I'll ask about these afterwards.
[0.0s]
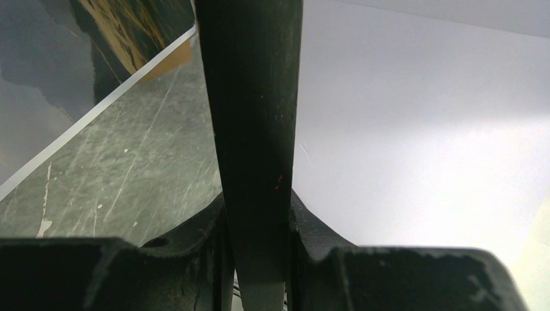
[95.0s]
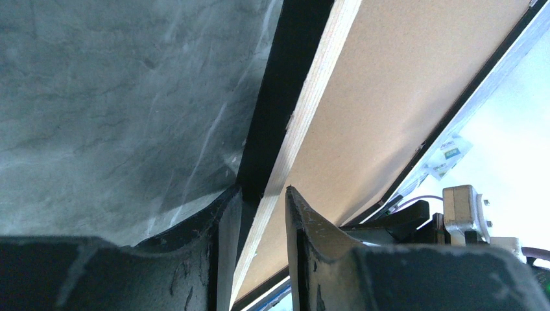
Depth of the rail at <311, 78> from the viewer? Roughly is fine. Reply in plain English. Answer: It's roughly 0.11m from the lens.
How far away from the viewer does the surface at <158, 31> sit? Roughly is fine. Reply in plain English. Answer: Roughly 0.08m.
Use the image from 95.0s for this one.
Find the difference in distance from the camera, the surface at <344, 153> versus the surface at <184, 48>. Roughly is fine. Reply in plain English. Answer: Close to 0.14m.
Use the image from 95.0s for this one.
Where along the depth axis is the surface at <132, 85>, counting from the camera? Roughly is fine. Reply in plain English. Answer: Maybe 0.08m.
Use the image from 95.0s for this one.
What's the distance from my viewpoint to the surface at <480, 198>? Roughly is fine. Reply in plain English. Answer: Looks like 0.23m.
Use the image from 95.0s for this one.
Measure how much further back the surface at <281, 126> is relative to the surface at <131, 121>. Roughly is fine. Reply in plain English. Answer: 0.03m, approximately.
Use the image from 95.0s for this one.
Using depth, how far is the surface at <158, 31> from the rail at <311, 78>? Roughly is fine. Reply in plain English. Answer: Just about 0.06m.
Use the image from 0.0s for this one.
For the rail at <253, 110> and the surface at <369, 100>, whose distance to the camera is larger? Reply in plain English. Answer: The surface at <369, 100> sits farther back.
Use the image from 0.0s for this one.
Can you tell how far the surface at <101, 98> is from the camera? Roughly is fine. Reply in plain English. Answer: The depth is 0.37m.
